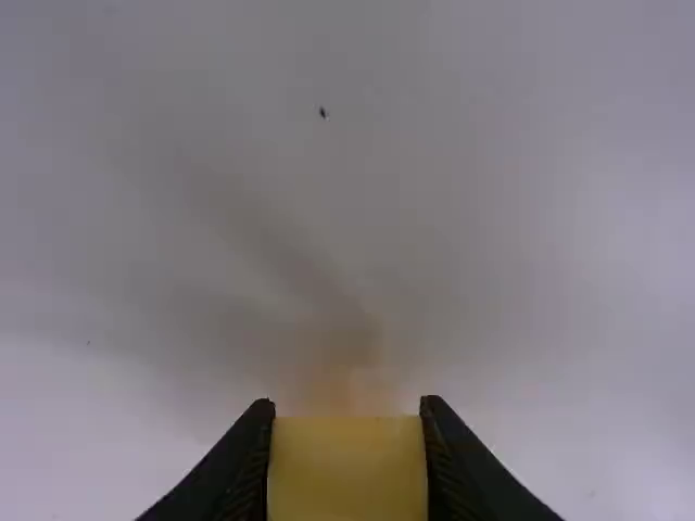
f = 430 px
**Question:** Is point (411, 42) at less than 4.2 cm from the camera? Return a boolean.
**Answer:** False

**Question:** Give me the range from the camera to the small yellow block at (348, 470).
**Answer:** 8.3 cm

**Question:** How far is point (249, 249) from where the picture was taken?
**Answer:** 8.7 cm

